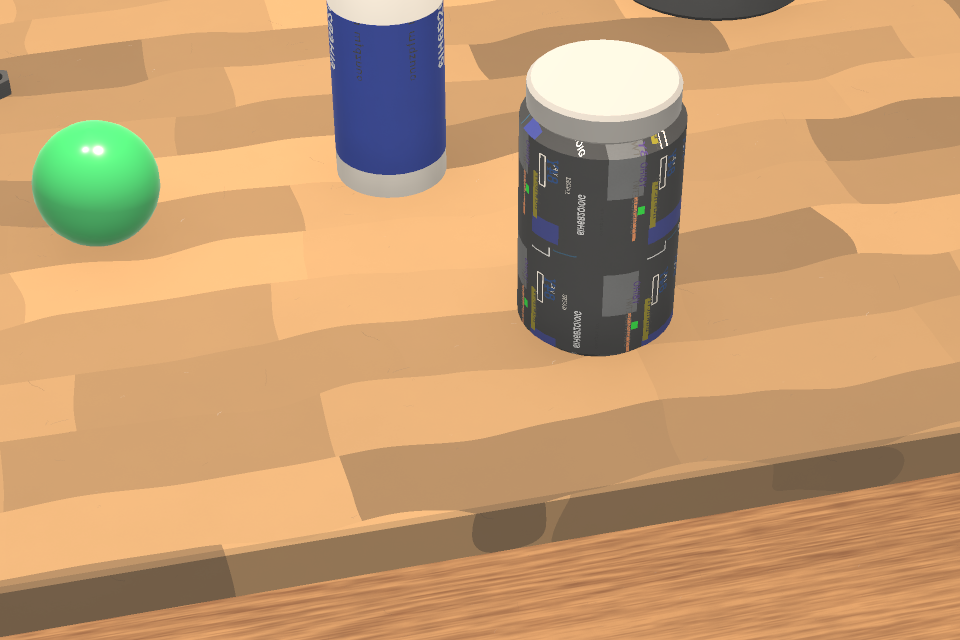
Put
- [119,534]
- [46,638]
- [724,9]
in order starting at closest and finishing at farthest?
[119,534] < [724,9] < [46,638]

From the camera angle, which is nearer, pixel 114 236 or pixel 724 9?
pixel 114 236

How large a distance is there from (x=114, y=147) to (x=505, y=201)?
212mm

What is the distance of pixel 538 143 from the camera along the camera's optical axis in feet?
2.763

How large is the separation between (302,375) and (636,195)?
0.608 feet

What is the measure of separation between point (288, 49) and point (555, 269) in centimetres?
34.1

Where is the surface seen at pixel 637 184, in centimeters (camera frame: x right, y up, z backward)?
(7.1, 6.1, -84.1)

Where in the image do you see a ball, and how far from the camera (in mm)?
[96,183], 938 mm

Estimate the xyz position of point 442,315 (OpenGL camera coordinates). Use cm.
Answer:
(-1.9, 0.2, -93.4)

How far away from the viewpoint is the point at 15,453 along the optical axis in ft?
2.802

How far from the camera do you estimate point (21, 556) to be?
802 millimetres

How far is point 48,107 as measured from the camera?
3.584ft

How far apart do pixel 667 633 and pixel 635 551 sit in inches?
4.94

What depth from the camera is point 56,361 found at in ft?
2.974

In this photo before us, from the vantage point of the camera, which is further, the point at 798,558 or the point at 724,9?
the point at 798,558

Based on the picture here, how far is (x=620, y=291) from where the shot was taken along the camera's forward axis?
0.877 metres

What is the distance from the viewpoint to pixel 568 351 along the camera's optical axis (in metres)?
0.903

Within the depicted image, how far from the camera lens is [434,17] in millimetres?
965
